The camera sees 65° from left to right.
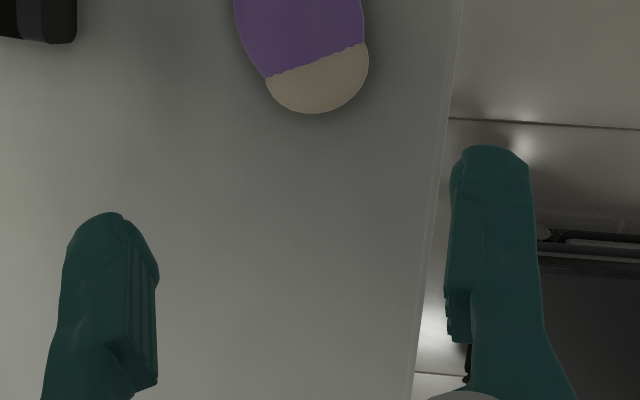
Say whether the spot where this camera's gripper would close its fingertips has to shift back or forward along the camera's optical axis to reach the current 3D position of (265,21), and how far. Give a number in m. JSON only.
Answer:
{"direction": "forward", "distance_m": 0.048}

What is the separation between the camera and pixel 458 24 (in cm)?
19.3

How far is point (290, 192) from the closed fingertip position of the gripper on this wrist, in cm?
9.8

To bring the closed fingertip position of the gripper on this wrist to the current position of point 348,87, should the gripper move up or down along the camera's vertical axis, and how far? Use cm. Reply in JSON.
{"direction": "up", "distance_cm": 4.4}

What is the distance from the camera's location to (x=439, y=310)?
3.719 ft

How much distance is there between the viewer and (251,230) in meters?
0.228

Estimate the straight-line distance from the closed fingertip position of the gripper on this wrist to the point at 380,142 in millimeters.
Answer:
96

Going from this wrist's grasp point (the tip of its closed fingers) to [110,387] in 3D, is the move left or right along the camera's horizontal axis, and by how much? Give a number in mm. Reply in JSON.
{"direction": "left", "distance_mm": 31}

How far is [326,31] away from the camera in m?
0.171

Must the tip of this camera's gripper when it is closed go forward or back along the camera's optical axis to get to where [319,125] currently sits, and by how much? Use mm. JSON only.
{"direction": "forward", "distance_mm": 86}

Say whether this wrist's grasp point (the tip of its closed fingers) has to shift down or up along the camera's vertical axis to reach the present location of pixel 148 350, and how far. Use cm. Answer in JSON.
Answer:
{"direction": "down", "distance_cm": 2.7}

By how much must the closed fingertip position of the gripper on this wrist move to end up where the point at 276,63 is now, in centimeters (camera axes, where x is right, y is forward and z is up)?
(-0.9, 5.5, 5.2)

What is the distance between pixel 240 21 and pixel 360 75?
0.046 meters

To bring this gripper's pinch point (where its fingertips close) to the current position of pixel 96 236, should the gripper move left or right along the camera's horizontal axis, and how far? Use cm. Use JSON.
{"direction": "left", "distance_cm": 4.3}

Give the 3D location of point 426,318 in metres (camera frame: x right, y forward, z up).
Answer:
(0.241, 1.143, -0.269)

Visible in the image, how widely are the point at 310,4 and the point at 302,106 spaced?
35mm

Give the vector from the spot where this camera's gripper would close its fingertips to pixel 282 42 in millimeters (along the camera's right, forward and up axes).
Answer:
(-7, 50, 57)

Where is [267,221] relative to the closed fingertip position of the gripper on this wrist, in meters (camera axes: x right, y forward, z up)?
(-0.018, 0.103, -0.006)

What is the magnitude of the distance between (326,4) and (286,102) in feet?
0.122

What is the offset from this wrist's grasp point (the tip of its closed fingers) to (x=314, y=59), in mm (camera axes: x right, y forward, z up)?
(4, 52, 52)
